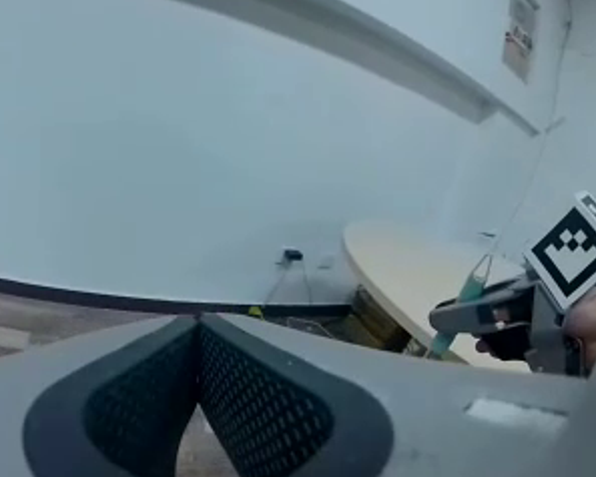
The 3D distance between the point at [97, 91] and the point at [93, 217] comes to 49.5 cm.
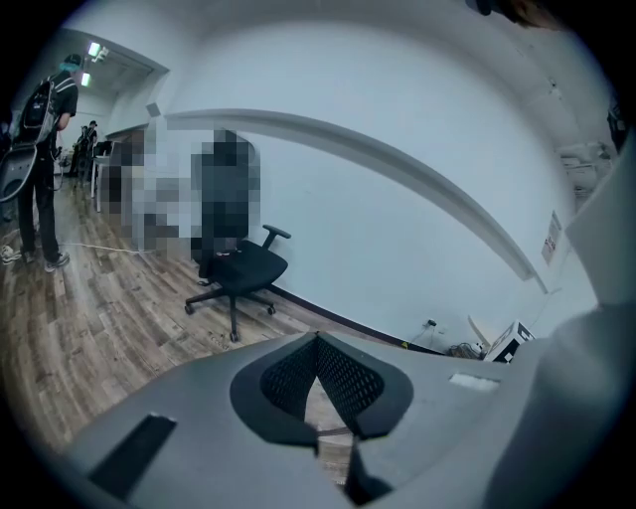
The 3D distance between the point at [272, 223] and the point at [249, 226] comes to 24.2 cm.
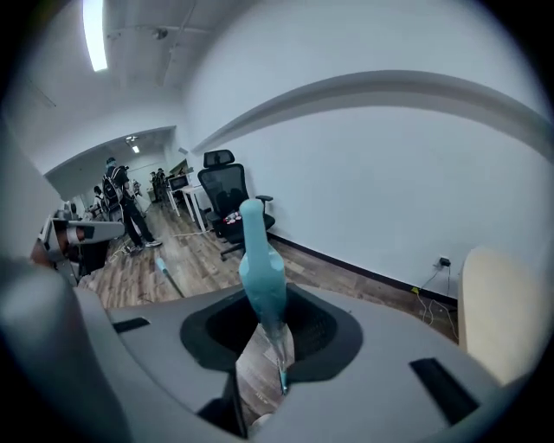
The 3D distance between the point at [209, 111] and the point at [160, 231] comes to 268.2 cm.
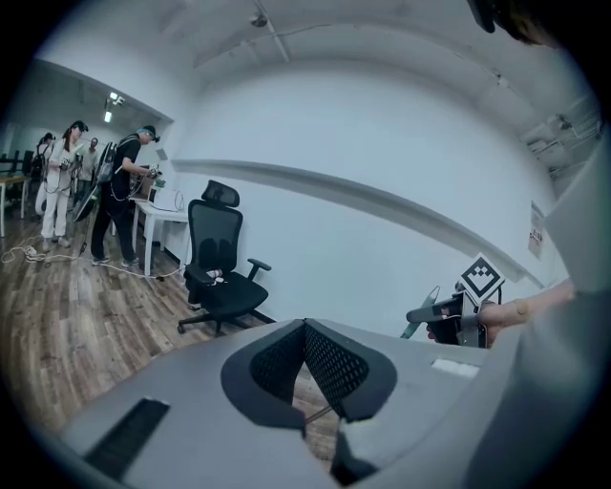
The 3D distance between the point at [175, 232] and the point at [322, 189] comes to 219.2 cm.
